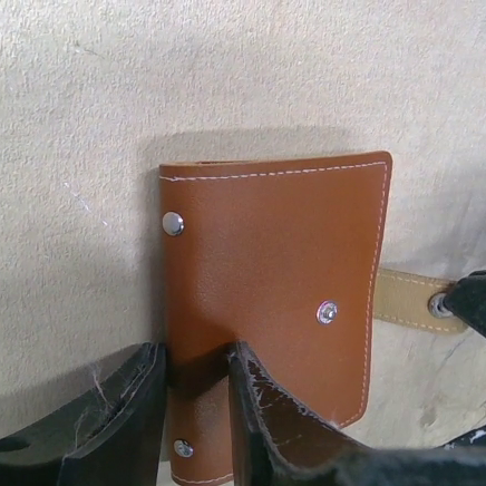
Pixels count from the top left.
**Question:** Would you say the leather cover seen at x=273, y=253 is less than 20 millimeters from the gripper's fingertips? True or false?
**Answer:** False

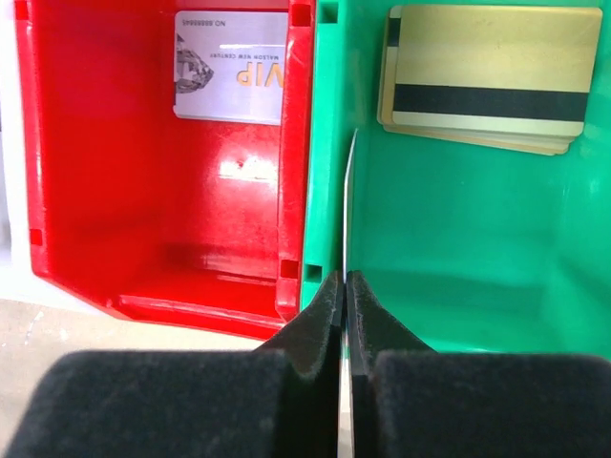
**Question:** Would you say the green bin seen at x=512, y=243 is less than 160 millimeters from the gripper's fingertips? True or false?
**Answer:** True

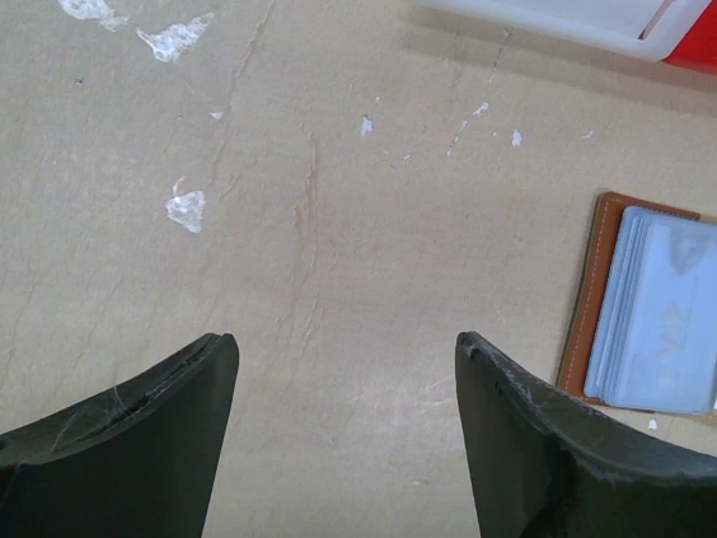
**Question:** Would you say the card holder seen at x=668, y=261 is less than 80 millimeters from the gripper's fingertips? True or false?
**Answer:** False

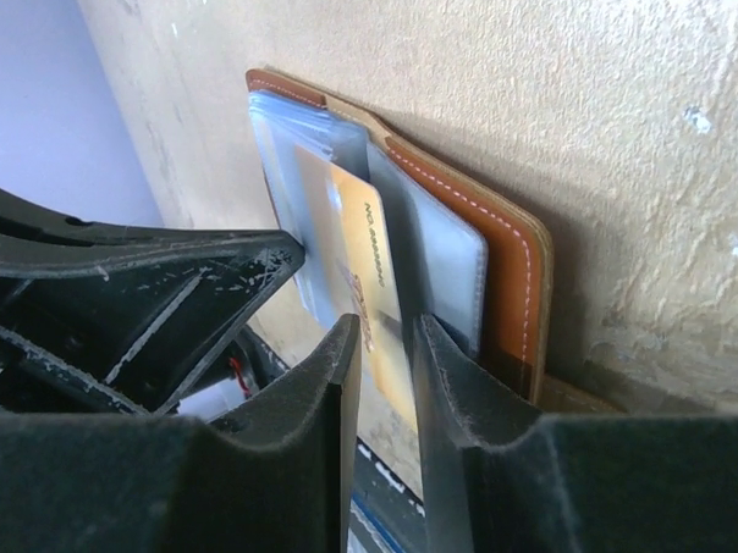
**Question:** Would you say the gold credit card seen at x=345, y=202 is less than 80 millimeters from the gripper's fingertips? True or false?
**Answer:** True

